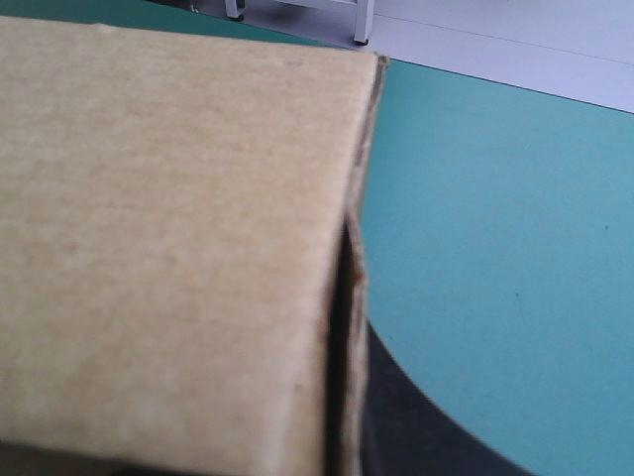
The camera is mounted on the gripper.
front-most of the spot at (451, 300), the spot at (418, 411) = spot at (418, 411)
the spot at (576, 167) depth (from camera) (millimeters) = 369
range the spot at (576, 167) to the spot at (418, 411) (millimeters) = 349
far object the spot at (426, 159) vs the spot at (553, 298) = spot at (426, 159)
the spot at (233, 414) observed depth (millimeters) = 63
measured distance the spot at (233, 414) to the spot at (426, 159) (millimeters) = 330
